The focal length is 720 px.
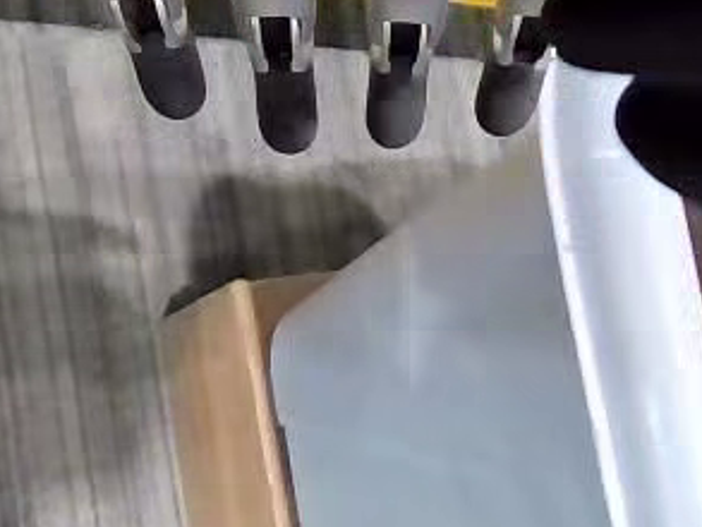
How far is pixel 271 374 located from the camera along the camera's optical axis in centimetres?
49.2

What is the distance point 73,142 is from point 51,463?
0.801 feet

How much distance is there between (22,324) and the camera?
1.829ft

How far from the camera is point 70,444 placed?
21.84 inches

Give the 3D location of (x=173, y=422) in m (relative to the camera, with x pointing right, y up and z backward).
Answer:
(-0.136, -0.123, -0.586)

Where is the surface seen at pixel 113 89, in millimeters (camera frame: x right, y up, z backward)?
(-194, 144, -618)

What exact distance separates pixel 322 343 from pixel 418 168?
34.7 cm

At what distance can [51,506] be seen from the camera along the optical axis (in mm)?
542

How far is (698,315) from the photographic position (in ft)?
0.538

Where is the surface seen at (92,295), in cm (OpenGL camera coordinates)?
(-19.6, -2.4, -58.1)

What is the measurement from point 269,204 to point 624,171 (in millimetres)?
501

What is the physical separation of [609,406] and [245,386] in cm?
34.8

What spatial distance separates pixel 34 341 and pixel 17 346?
0.036ft

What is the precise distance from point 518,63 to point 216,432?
448 mm

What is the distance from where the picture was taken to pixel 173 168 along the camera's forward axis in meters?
0.627

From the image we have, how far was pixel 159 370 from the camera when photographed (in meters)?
0.589

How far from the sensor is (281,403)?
486 millimetres

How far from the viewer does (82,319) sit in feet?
1.886

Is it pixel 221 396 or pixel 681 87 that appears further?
pixel 221 396

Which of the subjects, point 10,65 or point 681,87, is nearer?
point 681,87
